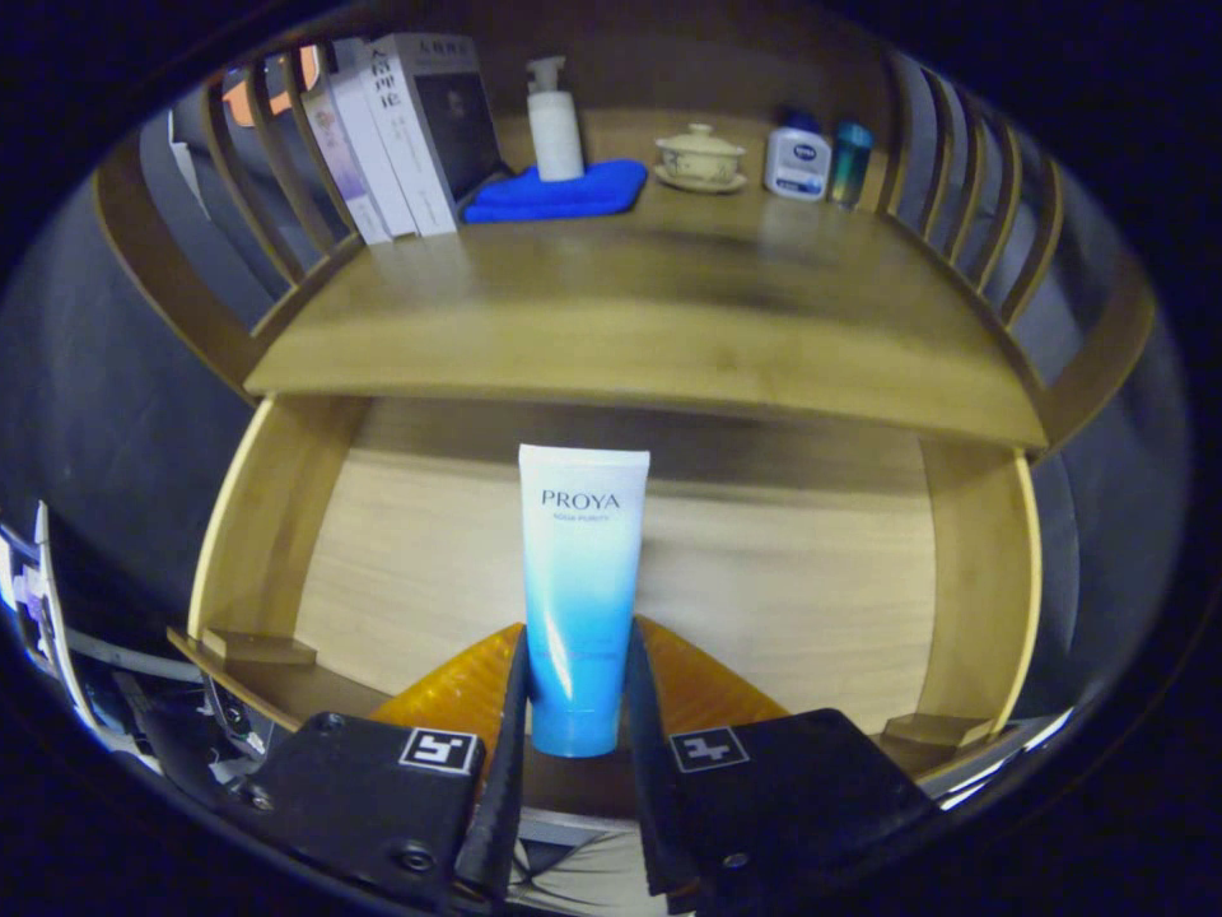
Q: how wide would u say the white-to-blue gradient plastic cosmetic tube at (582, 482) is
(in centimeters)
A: Approximately 3.3 centimeters
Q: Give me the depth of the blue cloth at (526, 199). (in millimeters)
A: Approximately 263 millimeters
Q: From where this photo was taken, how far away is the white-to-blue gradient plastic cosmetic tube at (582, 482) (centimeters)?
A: Approximately 11.5 centimeters
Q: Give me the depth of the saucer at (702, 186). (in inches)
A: Approximately 10.6 inches
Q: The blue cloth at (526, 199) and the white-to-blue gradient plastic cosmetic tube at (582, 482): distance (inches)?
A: Approximately 11.7 inches
